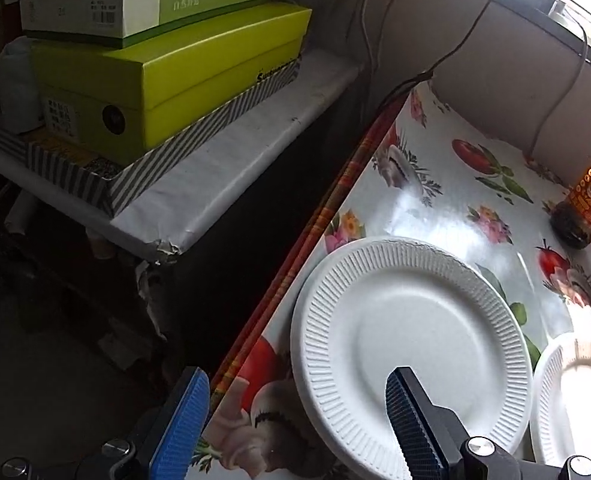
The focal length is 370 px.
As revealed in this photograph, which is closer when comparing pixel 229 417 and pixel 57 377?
pixel 229 417

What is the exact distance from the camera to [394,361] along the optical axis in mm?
209

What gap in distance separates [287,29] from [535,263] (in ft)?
1.166

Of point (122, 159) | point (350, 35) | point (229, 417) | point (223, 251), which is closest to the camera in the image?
point (229, 417)

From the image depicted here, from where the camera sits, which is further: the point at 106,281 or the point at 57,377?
the point at 57,377

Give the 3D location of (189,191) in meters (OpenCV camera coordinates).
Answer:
(-0.084, -0.039, 0.281)

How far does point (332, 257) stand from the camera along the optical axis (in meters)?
0.232

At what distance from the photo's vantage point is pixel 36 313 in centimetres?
70.8

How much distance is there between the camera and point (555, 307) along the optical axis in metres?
0.282

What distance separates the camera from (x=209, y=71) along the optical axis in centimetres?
26.8

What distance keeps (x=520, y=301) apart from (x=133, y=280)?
50.6 cm

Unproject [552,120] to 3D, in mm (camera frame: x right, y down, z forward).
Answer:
(416, -208, 469)

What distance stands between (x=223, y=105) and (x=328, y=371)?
0.804 feet

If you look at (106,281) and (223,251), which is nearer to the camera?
(223,251)

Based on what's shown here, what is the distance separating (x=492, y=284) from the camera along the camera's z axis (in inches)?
11.01

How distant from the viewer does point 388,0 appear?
0.471 meters

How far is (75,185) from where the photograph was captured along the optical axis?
0.789 ft

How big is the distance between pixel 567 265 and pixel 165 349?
537mm

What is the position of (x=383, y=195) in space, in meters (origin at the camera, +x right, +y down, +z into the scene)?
(0.074, -0.039, 0.304)

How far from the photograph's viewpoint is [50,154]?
0.758 feet

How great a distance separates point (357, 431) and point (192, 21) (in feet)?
1.074

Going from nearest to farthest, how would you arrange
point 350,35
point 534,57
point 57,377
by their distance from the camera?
point 534,57 → point 350,35 → point 57,377

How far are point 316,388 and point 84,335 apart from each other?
80.8 centimetres
